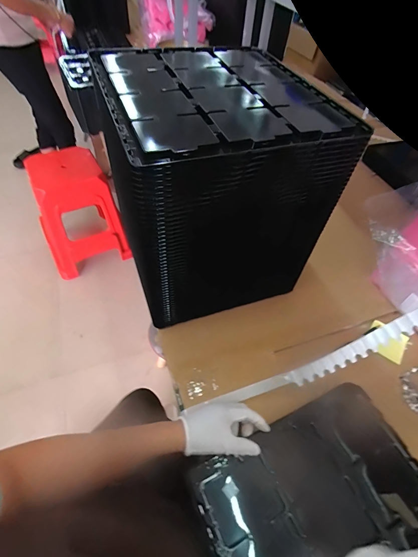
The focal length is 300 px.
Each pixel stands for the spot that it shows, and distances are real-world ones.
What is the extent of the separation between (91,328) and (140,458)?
118.6 centimetres

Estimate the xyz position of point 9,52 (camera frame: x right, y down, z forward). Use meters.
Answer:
(-0.949, -1.078, 1.416)

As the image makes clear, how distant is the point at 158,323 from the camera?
0.618 meters

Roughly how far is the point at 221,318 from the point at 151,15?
1.797 metres

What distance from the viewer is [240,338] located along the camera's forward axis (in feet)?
2.080

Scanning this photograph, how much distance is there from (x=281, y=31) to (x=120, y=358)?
1.894 metres

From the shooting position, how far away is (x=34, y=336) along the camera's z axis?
2.089 m

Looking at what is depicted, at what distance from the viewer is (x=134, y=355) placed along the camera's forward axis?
137.1cm

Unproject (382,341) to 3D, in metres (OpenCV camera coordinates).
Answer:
(0.278, 0.101, 0.477)

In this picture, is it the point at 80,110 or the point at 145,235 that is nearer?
the point at 145,235

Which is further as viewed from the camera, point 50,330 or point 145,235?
point 50,330

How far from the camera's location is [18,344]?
2082 millimetres

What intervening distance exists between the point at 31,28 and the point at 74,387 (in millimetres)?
1615

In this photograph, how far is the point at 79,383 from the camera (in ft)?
4.328

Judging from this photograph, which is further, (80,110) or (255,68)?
(80,110)

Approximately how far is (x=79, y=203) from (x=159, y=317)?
3.369 feet

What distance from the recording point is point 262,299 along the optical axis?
26.95 inches

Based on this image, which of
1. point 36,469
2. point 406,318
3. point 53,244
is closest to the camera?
point 36,469

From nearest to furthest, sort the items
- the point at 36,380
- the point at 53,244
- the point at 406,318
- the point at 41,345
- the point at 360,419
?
the point at 406,318, the point at 360,419, the point at 36,380, the point at 53,244, the point at 41,345

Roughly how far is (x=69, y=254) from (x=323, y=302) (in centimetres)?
131.0

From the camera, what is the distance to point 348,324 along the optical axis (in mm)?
665

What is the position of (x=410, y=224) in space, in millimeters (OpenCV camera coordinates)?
(429, -114, 632)

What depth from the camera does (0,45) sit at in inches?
51.86
